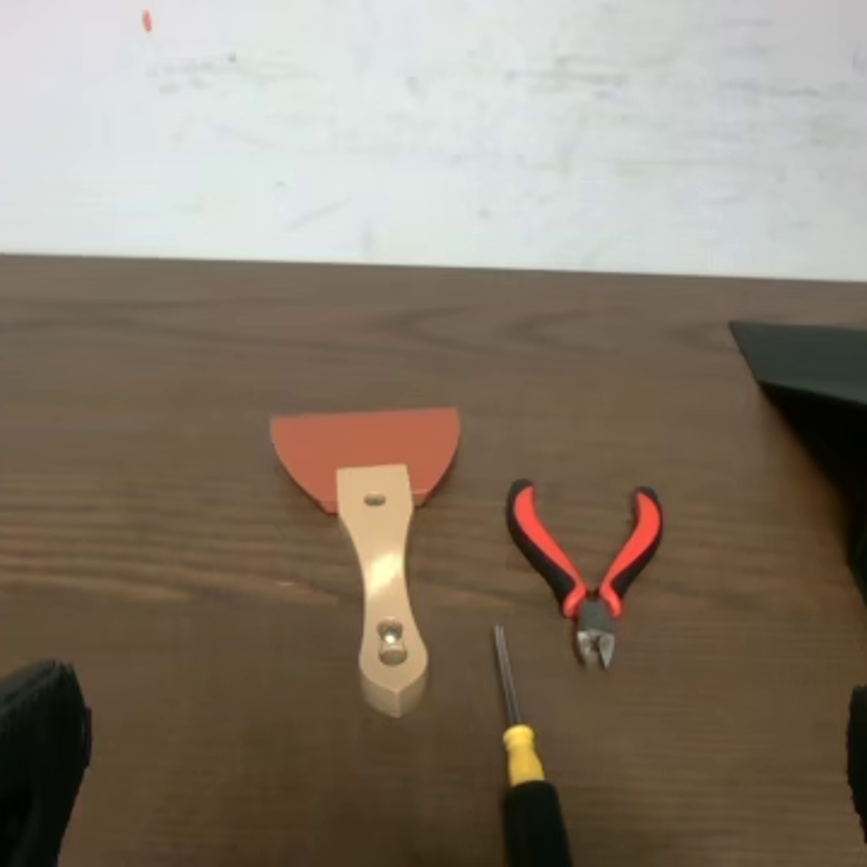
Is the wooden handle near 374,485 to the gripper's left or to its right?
Left.
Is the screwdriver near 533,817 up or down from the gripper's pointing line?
Down.
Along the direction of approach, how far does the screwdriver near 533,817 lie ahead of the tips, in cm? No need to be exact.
9 cm.
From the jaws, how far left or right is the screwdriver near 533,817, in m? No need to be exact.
Right 0.02 m.
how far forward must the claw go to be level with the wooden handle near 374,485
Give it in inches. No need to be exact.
10 in.
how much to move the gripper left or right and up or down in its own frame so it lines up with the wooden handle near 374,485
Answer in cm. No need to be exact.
Left 5 cm / down 11 cm.
